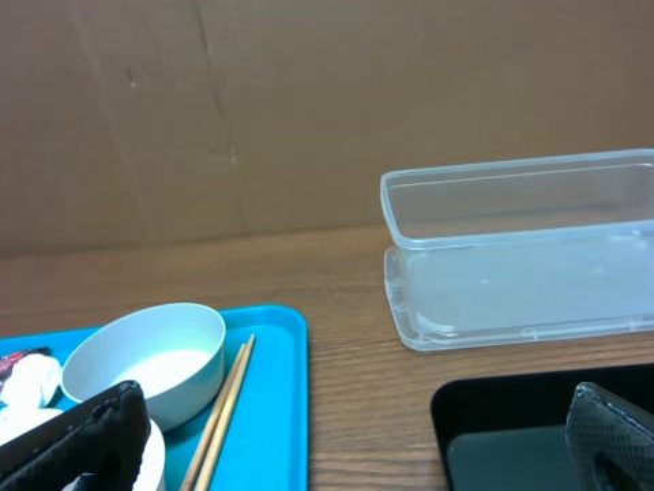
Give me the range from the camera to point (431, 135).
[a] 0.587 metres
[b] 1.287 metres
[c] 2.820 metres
a
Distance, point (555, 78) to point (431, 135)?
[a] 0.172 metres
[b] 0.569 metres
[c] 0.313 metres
a
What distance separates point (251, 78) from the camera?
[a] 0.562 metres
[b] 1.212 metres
a
